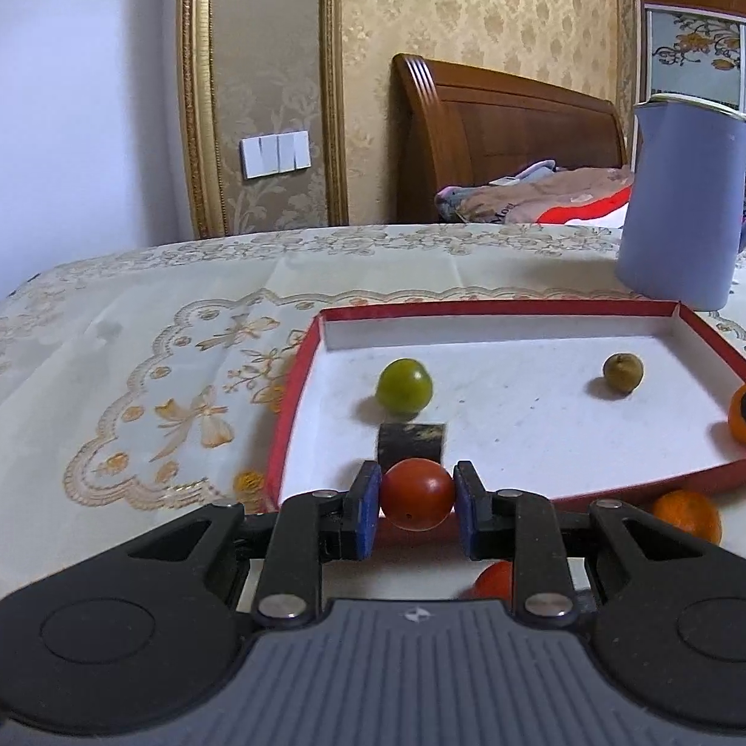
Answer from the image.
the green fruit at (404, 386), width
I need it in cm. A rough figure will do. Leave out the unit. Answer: 4
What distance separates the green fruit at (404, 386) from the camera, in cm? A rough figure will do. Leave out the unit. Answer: 27
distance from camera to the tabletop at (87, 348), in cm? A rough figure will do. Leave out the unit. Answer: 36
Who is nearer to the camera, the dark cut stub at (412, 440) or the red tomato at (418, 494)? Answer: red tomato
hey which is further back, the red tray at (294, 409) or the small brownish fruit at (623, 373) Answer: small brownish fruit
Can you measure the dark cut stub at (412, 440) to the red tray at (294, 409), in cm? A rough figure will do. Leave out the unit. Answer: 8
